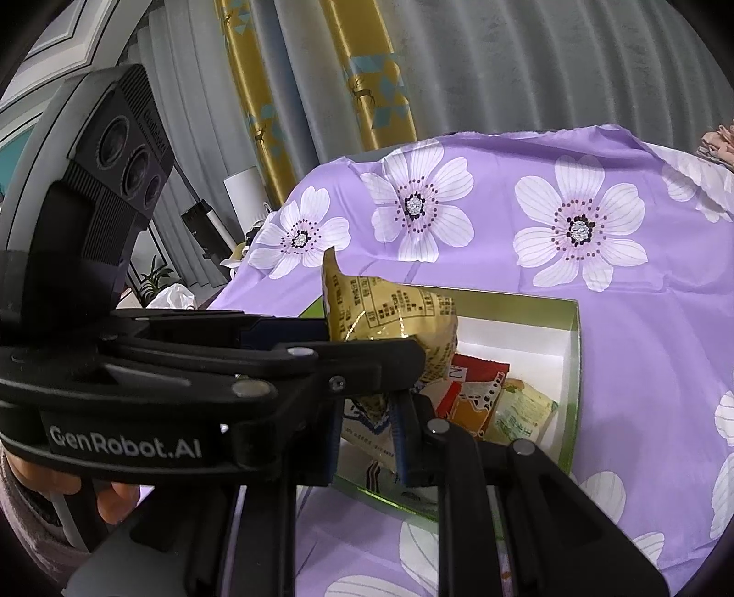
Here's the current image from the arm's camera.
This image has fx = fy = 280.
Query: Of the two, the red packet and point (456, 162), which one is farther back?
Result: Point (456, 162)
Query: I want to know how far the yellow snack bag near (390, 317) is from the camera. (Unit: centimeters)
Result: 10.6 centimetres
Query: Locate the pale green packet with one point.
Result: (523, 409)
